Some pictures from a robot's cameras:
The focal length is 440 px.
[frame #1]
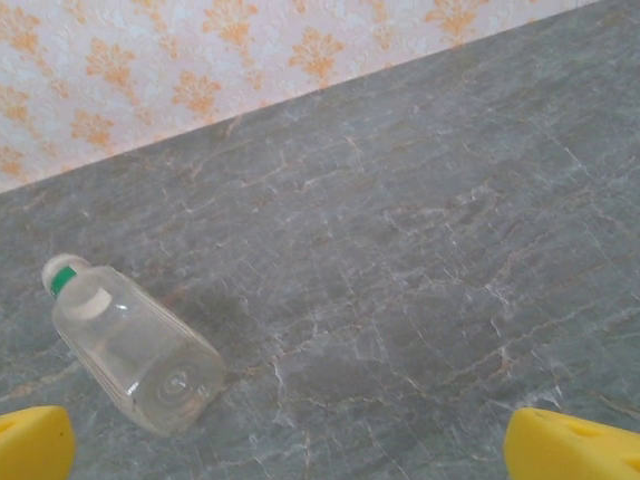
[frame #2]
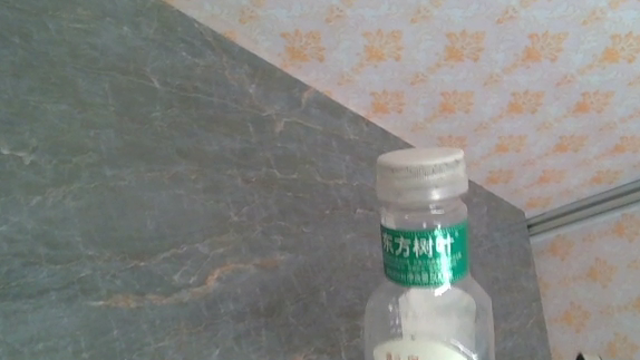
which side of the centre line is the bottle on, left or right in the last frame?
right
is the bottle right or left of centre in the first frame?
left
